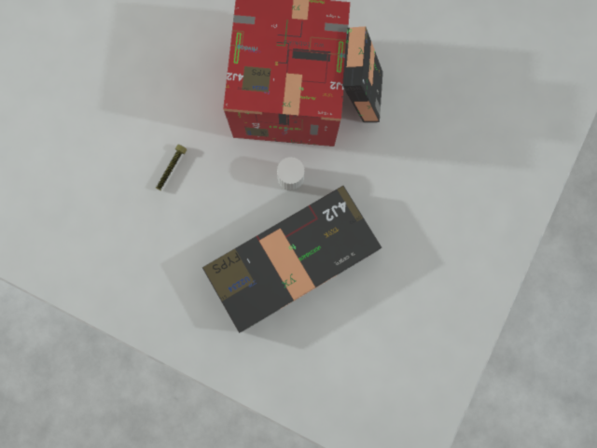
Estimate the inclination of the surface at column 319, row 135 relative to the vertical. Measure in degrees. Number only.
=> 0
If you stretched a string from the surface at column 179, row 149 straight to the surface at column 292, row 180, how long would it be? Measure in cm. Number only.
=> 10
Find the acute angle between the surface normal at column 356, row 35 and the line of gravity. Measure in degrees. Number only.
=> 18
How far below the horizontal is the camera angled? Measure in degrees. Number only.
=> 81
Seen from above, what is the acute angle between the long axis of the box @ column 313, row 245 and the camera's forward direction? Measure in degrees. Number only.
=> 56
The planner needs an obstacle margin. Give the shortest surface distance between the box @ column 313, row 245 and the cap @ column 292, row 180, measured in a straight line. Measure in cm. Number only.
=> 2
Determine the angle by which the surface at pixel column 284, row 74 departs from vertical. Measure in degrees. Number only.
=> 90
